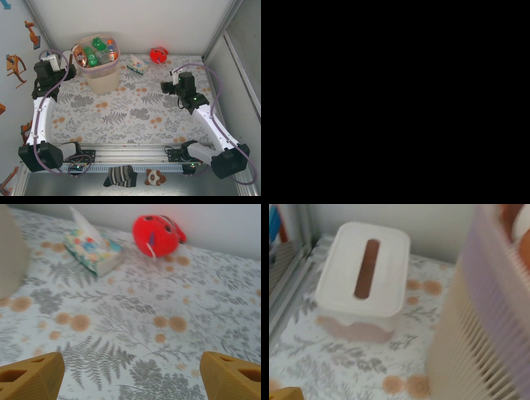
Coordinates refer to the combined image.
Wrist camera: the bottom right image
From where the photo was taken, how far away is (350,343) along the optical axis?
1.384ft

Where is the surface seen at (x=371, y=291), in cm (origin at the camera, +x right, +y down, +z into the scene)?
(-4.1, -1.5, 38.4)

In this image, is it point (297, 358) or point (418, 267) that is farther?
point (418, 267)

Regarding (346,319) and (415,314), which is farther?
(415,314)

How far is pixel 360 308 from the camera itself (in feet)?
1.197

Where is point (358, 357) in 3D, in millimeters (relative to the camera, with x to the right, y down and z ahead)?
(-64, 87, 410)

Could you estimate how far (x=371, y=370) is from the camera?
0.399 meters

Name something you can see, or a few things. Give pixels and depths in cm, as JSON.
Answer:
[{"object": "white slotted box", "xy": [363, 273], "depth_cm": 40.6}]

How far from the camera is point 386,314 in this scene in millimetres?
364

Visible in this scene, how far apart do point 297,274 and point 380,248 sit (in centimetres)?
19.6

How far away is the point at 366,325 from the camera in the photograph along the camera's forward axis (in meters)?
0.377

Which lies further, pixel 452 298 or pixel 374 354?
pixel 374 354

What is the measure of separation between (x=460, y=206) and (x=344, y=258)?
0.825 ft

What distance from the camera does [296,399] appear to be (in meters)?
0.090

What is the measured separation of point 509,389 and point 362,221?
49.5 centimetres

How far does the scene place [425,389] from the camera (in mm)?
393

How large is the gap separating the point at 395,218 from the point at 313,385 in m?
0.363

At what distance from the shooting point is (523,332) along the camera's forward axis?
141 millimetres
